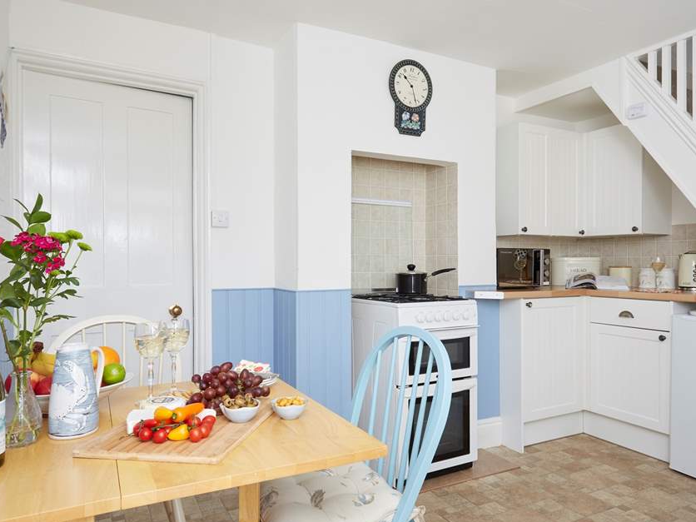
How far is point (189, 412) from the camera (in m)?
1.226
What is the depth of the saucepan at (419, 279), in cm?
333.2
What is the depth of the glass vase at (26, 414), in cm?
113.5
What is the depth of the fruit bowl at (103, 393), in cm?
139.6
